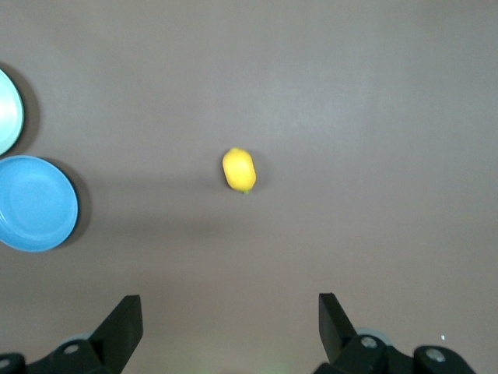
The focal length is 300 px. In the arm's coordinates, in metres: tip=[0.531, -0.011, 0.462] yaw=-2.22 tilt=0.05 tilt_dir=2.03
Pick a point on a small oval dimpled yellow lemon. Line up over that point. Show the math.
Small oval dimpled yellow lemon: at (239, 171)
Where the gripper would land: (247, 185)
Error right in the image ≈ -0.015 m
Error up in the image ≈ 0.029 m
Image right, in the arm's axes = (cos(yaw), sin(yaw)) = (cos(-2.22), sin(-2.22)) = (-0.605, -0.797)
Image up, in the arm's axes = (-sin(yaw), cos(yaw)) = (0.797, -0.605)
Move = error right × image right + error up × image up = -0.015 × (-0.605, -0.797) + 0.029 × (0.797, -0.605) = (0.032, -0.006) m
New position = tip + move = (0.531, -0.011) + (0.032, -0.006) = (0.563, -0.017) m
Distance to move = √(0.032² + (-0.006)²) = 0.033 m
Lined up already (within 0.02 m)? 0.033 ≥ 0.02, so no
